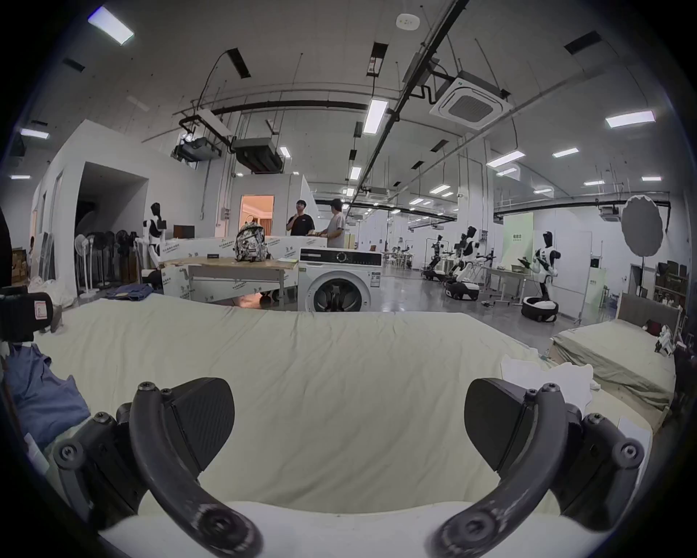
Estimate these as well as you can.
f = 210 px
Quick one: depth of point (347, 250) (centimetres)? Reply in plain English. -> In camera coordinates, point (347, 250) has a depth of 140.1 centimetres.
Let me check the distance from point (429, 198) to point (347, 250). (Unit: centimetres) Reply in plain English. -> The distance from point (429, 198) to point (347, 250) is 734.0 centimetres.
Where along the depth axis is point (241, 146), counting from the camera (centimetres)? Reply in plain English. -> From the lens, point (241, 146) is about 408.5 centimetres away.
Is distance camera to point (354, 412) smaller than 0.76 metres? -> yes
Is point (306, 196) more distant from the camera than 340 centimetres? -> yes
